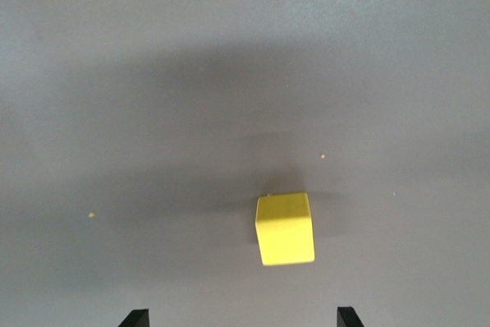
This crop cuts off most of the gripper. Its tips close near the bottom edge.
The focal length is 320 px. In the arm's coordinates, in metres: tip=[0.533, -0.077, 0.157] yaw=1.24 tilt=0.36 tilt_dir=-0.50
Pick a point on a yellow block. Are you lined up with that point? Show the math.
Yellow block: pixel (283, 218)
Where the gripper would land: (262, 182)
Offset right in the picture ~ 0.021 m
Offset up in the picture ~ -0.014 m
Picture right, in the arm's axes = (cos(yaw), sin(yaw)) = (cos(1.24), sin(1.24)) = (0.325, 0.946)
Picture up, in the arm's axes = (-sin(yaw), cos(yaw)) = (-0.946, 0.325)
Move = offset right * picture right + offset up * picture up = 0.021 * (0.325, 0.946) + (-0.014) * (-0.946, 0.325) = (0.020, 0.015) m
Goal = tip + move = (0.533, -0.077) + (0.020, 0.015) = (0.553, -0.062) m
Distance to move = sqrt(0.020**2 + 0.015**2) = 0.025 m
Lined up (within 0.02 m)? 0.025 >= 0.02, so no
